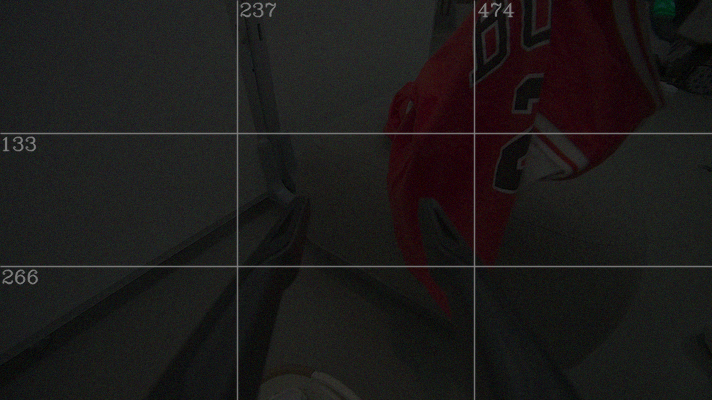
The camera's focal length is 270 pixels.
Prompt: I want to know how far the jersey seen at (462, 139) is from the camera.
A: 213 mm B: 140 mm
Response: A

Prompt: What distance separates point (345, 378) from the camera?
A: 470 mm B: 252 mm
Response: A

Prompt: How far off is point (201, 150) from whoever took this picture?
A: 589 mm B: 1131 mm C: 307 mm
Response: A

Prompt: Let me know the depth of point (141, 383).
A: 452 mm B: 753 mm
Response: A

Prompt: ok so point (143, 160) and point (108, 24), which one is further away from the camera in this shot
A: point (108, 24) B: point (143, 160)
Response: B

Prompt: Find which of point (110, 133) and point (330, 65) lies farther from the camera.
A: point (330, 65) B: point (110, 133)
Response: A

